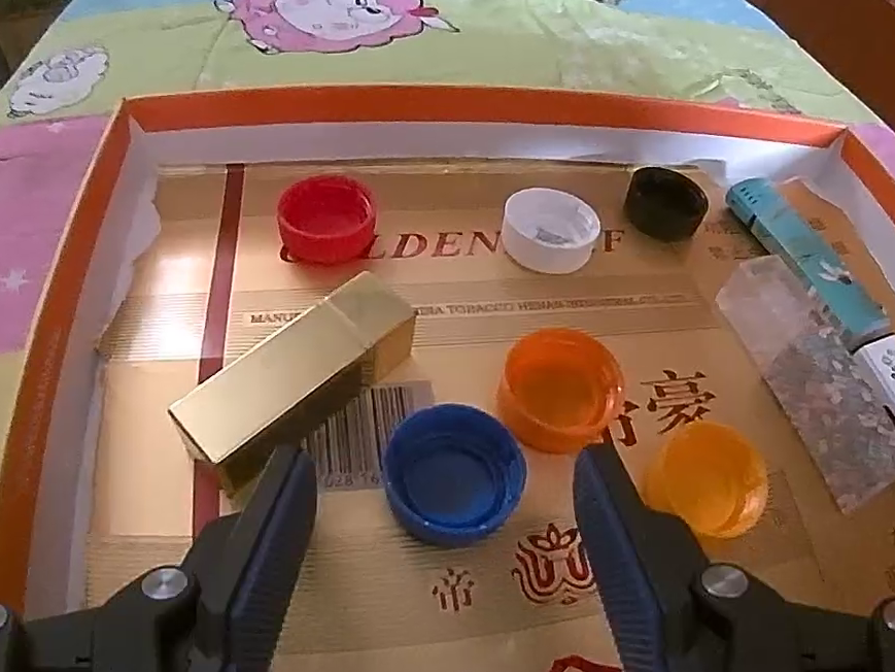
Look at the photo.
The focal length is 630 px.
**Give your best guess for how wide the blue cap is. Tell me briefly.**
I'd say 3.0 cm.

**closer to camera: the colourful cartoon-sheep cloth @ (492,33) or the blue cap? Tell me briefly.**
The closer one is the blue cap.

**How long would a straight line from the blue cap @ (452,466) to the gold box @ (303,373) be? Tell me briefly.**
That's roughly 3.9 cm.

